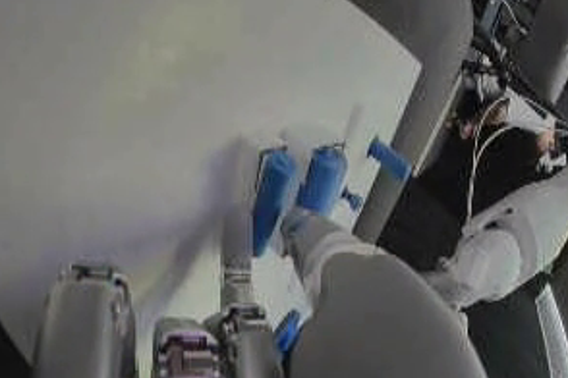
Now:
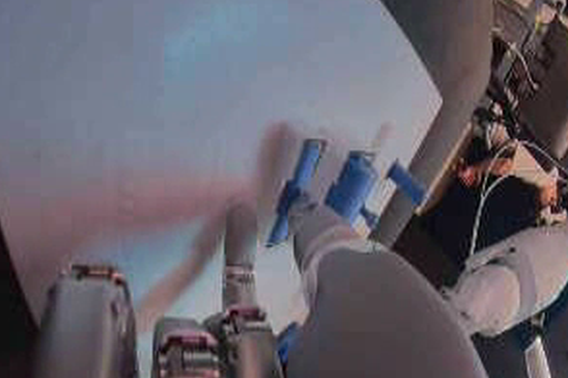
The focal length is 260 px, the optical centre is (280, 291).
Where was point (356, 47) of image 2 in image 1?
[310, 42]
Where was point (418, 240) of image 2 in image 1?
[418, 198]
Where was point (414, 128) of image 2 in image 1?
[392, 102]
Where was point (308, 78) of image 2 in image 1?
[260, 88]
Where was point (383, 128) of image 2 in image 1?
[355, 110]
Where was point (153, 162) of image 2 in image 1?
[117, 214]
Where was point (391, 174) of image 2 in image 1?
[371, 152]
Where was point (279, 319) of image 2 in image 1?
[277, 310]
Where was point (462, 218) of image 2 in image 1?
[460, 176]
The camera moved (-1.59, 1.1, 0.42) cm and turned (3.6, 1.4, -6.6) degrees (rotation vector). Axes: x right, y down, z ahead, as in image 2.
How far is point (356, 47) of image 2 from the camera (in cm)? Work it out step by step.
Match in image 1: (310, 42)
Lens distortion: too large to triangulate
Depth ≈ 10.8 cm
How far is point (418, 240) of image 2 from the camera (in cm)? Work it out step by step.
Match in image 1: (418, 198)
Lens distortion: too large to triangulate
Depth ≈ 214.6 cm
